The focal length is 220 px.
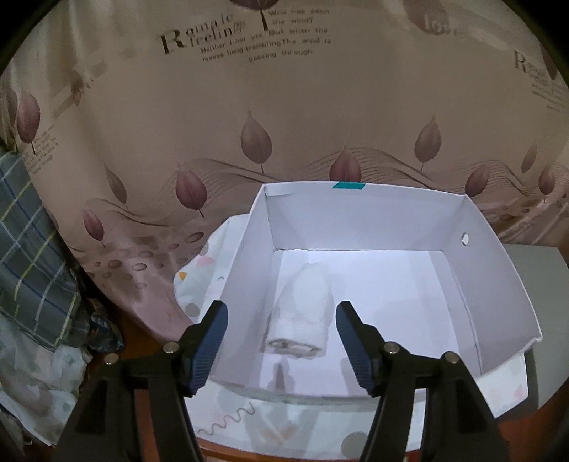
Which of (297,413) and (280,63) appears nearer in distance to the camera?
(297,413)

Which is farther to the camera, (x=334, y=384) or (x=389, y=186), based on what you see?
(x=389, y=186)

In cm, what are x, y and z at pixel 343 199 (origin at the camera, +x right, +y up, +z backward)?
(7.9, 5.9, -26.9)

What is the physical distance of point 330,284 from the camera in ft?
0.95

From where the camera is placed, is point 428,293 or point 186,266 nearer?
point 428,293

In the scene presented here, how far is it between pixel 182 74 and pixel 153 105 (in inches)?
2.91

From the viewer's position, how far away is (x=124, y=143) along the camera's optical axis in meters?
0.29

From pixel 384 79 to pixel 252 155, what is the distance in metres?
0.25

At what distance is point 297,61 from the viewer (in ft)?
0.72

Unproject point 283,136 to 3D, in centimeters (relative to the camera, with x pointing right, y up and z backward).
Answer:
(0.4, 17.5, -32.0)

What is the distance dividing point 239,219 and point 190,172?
0.13m

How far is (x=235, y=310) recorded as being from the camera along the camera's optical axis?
0.611 ft

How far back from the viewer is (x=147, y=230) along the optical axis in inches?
16.37

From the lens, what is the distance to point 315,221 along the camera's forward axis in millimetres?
299

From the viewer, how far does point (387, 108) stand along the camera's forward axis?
0.842ft

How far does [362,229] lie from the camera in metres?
0.29

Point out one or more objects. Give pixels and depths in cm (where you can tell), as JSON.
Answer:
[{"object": "rolled white garment", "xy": [302, 309]}, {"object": "beige leaf-print curtain", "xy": [249, 107], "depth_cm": 28.4}, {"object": "white cardboard box", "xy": [498, 277]}, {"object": "patterned white cloth", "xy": [199, 281], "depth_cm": 42.5}]

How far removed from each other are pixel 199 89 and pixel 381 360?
379 millimetres
